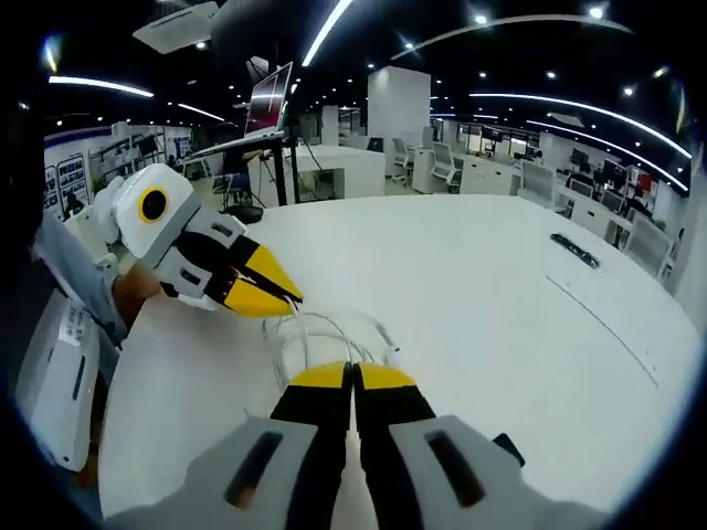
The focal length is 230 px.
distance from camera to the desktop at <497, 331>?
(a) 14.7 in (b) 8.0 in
b
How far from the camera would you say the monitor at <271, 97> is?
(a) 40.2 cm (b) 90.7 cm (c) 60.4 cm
c
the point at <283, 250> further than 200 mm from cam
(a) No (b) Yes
b
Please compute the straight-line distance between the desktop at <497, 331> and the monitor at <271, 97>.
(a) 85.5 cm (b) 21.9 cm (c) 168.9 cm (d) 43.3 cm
a
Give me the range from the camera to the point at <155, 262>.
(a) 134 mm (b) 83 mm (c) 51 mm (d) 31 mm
a
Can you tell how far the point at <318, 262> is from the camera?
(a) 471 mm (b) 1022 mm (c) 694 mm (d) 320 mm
d
